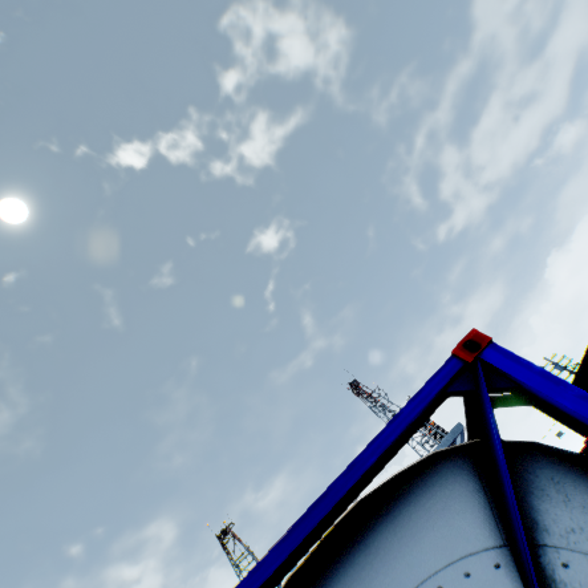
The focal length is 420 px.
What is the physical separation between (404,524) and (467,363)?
0.97 m

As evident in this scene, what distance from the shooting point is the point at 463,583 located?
71.2 inches

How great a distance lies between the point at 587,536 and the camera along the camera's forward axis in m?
1.84

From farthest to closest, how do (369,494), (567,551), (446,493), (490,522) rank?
(369,494)
(446,493)
(490,522)
(567,551)

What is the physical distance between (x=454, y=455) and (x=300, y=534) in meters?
0.97

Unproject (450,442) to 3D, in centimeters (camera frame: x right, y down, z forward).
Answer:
(119, 116, 312)

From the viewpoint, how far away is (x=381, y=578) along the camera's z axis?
6.40 feet

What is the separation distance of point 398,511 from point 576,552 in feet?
2.62

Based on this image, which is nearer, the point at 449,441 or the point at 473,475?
the point at 473,475

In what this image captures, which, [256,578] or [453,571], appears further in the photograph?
[256,578]

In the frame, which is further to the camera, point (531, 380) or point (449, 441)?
point (449, 441)

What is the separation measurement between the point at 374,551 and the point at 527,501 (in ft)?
2.63

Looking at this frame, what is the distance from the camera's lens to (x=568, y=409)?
213cm

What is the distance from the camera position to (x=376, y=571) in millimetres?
1986

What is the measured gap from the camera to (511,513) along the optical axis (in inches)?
74.9

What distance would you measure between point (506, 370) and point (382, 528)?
1.10 m

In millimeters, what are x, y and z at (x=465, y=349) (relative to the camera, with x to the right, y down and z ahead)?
(1023, 358, 2501)

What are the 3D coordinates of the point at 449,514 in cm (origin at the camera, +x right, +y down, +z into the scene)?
(79, 114, 207)

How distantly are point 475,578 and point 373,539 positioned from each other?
19.9 inches

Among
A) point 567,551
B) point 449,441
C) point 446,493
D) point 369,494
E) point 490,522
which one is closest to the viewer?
point 567,551

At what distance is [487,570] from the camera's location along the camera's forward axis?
1820 millimetres

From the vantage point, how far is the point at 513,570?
5.88 ft

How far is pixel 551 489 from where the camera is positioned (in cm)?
204
